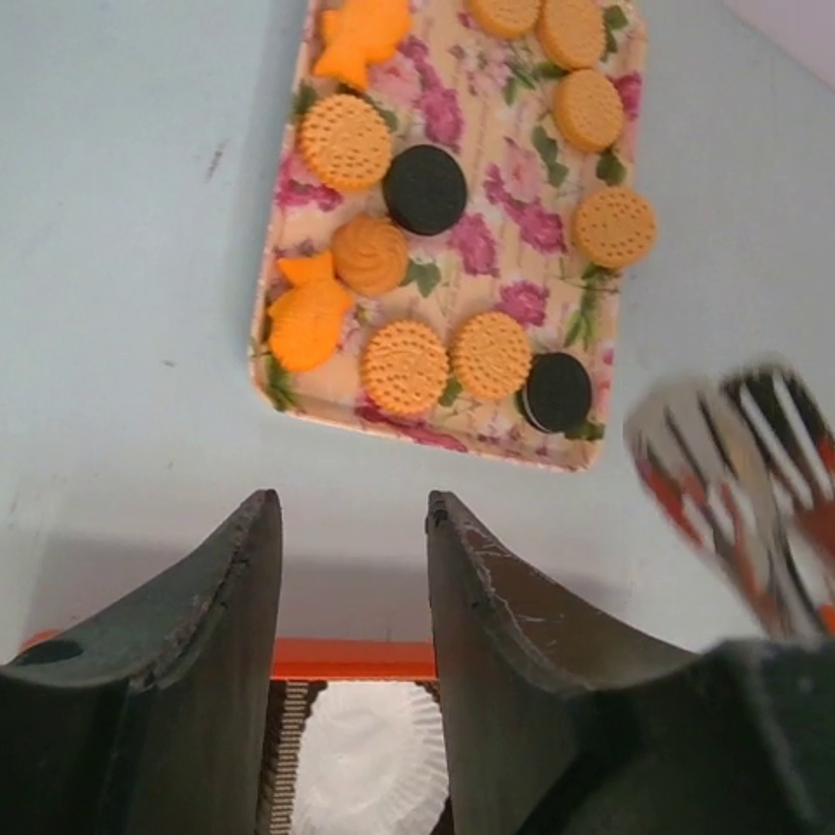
<question>Would translating the gripper in the image's +x direction increase its horizontal distance from the floral tray at pixel (461, 91)? Reply YES or NO.</question>
<answer>NO</answer>
<question>Holding the black cookie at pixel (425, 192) in place, would the gripper need a rightward shift to come in line with it? Reply YES or NO.</question>
<answer>YES</answer>
